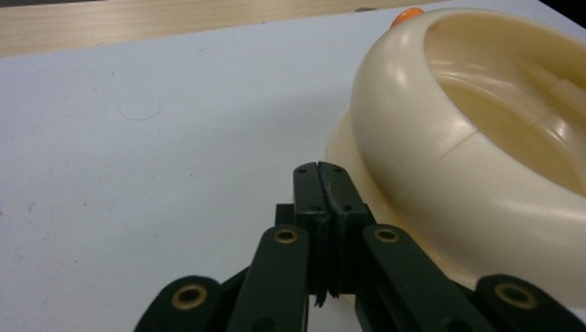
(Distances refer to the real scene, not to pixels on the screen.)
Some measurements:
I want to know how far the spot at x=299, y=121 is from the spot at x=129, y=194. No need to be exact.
115 mm.
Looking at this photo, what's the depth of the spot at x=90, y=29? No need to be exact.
267 mm.
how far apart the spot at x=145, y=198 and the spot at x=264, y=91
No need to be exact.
111 mm.
